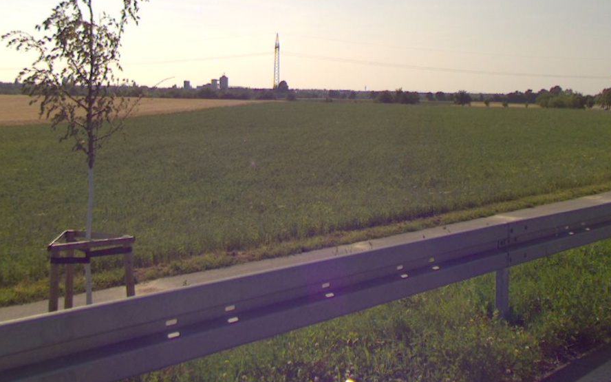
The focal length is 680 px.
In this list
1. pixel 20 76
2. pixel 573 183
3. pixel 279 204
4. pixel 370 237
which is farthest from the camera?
pixel 573 183

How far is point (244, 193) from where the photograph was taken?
25351 mm

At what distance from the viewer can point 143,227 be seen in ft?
60.8

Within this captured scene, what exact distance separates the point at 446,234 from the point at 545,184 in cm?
1196

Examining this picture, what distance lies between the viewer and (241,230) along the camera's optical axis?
61.0 feet

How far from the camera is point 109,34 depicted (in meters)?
6.30

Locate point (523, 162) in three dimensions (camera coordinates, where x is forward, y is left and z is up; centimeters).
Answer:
(3940, -1196, 163)

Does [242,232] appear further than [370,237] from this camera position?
No

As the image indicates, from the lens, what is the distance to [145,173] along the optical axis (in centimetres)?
3048

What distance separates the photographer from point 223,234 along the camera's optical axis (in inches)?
701

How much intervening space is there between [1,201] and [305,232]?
10151 millimetres

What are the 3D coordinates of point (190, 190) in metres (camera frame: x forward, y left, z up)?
(25.74, 4.36, 0.00)

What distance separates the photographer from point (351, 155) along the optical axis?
133ft

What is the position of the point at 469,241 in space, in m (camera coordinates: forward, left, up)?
(19.65, -4.44, -1.28)

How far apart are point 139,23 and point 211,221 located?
13772 mm

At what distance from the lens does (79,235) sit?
1685 cm

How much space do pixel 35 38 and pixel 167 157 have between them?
1178 inches

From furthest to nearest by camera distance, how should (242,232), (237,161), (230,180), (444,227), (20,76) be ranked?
1. (237,161)
2. (230,180)
3. (444,227)
4. (242,232)
5. (20,76)

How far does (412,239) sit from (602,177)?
60.6ft

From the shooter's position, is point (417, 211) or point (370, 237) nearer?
point (370, 237)

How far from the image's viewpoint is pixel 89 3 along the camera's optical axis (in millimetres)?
5810

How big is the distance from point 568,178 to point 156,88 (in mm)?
30247

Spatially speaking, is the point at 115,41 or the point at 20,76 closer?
the point at 20,76
